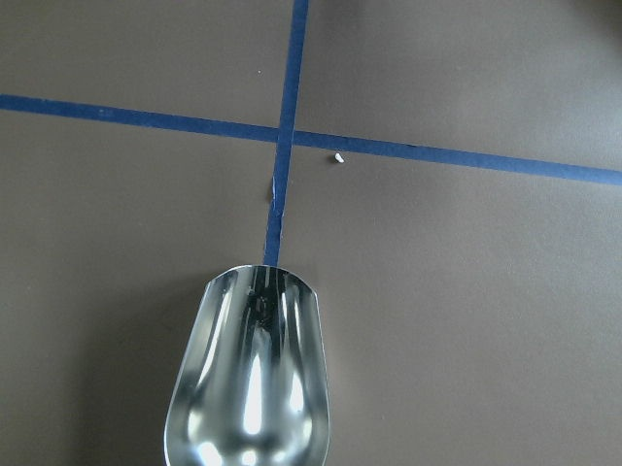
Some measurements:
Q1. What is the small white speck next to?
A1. The small white speck is next to the place where two blue lines cross.

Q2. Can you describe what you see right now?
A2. I see a shiny metal scoop over a brownish-grey surface marked with two crossing blue lines, with a small white speck near the crossing.

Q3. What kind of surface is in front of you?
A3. A flat, brownish-grey surface with blue lines

Q4. Need depth of the metal scoop located at (249, 378) from the camera. Answer in cm.
A4. 27.6 cm

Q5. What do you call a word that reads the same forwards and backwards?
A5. It is called a palindrome.

